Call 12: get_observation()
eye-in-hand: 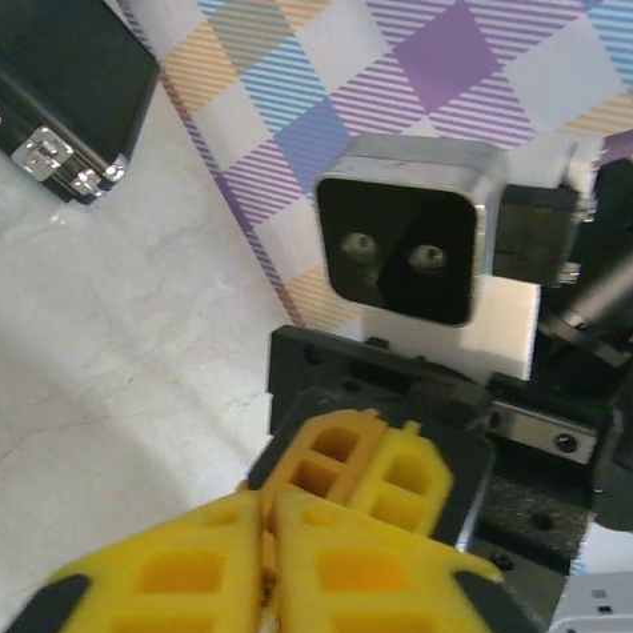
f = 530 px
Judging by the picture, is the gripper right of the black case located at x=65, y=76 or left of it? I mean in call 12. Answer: right
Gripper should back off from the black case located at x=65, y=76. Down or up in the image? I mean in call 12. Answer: down
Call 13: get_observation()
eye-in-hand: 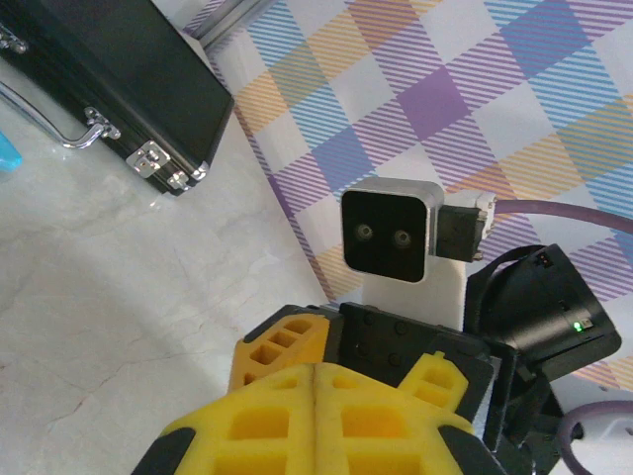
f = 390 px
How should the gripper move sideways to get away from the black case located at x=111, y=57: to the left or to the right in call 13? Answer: right
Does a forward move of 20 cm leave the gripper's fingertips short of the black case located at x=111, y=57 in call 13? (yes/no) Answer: yes
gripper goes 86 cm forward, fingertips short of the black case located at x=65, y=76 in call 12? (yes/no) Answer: no
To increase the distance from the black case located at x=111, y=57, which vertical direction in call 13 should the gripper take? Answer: down
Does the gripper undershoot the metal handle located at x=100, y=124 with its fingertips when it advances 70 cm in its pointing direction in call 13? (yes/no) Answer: no
